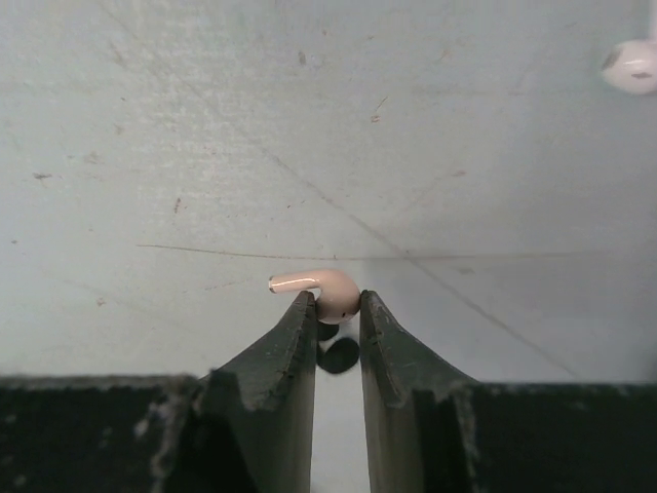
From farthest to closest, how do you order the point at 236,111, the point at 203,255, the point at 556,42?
the point at 203,255
the point at 236,111
the point at 556,42

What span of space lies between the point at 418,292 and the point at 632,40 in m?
0.113

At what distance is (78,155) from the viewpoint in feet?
0.585

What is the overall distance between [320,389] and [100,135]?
0.465ft

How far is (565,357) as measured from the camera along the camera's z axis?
181 millimetres

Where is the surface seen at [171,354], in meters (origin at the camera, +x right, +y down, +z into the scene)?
(-0.073, 0.050, 0.207)

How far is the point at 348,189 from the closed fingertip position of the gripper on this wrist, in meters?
0.045

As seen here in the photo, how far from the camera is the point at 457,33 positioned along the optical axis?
14.6cm

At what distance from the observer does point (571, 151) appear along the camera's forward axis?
0.503 feet

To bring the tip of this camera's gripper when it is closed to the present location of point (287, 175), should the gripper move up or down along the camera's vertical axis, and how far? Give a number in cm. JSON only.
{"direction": "up", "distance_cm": 4.5}

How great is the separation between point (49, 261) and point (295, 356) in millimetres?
160

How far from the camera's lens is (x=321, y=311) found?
0.454 feet

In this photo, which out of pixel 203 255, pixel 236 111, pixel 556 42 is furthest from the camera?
pixel 203 255

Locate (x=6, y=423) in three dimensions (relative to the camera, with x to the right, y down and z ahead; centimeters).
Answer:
(-2.4, 1.3, 3.3)

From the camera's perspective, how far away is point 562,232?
163 millimetres

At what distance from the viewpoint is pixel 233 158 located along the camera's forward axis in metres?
0.171

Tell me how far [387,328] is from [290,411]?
45mm

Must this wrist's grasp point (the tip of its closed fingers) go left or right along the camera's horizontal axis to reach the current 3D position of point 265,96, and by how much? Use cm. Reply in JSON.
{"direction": "left", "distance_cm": 2.6}

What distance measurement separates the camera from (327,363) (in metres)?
0.184

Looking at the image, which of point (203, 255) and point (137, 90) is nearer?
point (137, 90)

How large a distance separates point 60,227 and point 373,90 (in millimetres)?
143

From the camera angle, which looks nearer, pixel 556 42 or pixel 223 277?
pixel 556 42

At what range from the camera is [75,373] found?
219 mm

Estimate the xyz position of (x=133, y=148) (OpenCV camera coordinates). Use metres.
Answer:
(-0.076, -0.038, 0.174)

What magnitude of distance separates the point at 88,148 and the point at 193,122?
0.046 metres

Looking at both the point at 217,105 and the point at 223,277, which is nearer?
the point at 217,105

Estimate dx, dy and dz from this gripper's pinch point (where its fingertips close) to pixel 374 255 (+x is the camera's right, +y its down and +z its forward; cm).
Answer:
(1.5, -1.5, 2.7)
